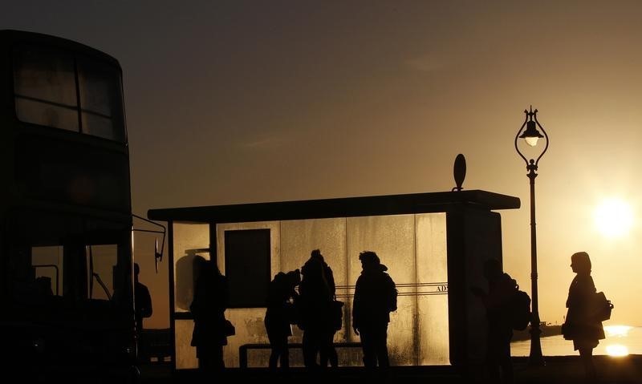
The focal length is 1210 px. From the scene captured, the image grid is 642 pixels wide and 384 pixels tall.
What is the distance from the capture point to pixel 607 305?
16594 millimetres

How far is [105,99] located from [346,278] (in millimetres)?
8129

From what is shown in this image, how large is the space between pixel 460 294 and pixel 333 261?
9.44 ft

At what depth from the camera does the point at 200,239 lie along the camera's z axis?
71.3 feet

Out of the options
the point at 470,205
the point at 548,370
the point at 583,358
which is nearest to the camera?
the point at 583,358

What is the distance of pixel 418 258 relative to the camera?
20.7 metres

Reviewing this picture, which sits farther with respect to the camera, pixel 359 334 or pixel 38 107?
pixel 359 334

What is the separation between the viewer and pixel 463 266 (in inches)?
770

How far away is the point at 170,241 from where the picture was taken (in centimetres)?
2159

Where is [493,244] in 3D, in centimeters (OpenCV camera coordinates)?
(293, 89, 2064)

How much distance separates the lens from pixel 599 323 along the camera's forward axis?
54.4 ft

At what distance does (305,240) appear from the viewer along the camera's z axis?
21.6 metres

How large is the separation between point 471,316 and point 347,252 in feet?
9.09

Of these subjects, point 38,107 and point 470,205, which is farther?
point 470,205

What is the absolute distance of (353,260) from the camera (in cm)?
2145

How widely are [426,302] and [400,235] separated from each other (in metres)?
1.23

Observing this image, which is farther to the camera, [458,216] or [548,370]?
[548,370]

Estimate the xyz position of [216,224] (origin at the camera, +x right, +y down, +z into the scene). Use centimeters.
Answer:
(-189, 58, 2186)

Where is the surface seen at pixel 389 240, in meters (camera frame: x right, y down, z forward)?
(1.18, 0.84, 20.89)

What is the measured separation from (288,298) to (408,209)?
102 inches

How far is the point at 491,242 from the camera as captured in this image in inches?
811

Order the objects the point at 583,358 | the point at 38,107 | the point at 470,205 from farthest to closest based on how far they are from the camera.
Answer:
the point at 470,205
the point at 583,358
the point at 38,107

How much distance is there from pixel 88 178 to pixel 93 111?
0.84m
